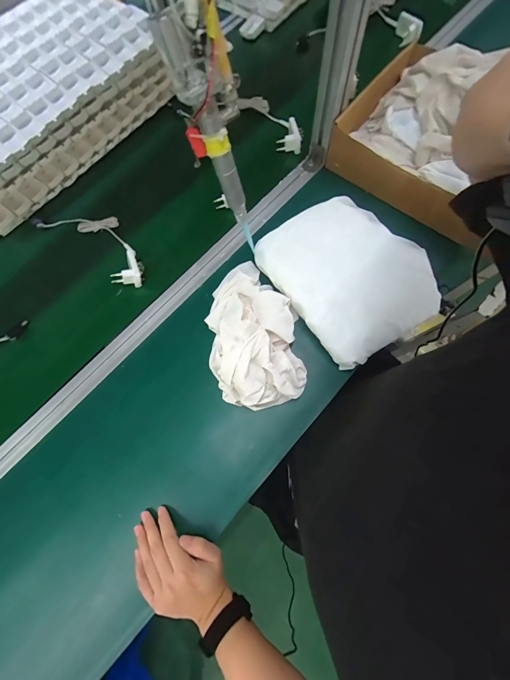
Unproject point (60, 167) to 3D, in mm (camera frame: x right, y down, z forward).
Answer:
(-399, -355, 606)

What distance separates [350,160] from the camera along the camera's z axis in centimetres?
52.5

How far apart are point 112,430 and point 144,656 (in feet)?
2.89

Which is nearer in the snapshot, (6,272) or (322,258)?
(322,258)

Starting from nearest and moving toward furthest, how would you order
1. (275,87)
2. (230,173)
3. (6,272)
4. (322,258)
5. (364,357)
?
(230,173) < (364,357) < (322,258) < (6,272) < (275,87)

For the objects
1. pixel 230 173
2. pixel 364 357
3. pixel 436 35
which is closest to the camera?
pixel 230 173

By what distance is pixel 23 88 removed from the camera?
565 mm

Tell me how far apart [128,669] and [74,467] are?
31.69 inches

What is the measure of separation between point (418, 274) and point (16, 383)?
72.9cm

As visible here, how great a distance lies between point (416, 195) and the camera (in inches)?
19.41

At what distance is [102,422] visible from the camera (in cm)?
57.4

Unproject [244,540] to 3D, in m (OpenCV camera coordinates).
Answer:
(-0.028, 0.532, 0.783)

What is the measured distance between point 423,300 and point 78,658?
2.290 ft

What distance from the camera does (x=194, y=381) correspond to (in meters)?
0.68

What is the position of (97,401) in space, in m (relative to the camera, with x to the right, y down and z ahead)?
(-0.311, 0.122, 0.582)

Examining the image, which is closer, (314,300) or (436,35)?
(314,300)

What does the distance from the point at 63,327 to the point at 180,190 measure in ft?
1.18

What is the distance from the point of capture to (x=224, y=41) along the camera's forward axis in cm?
26.7

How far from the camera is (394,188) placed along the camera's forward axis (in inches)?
20.13

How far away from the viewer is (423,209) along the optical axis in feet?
1.68

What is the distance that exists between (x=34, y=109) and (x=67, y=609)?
83.1cm

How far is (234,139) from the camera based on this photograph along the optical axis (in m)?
0.61

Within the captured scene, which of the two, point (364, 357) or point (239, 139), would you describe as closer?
point (364, 357)
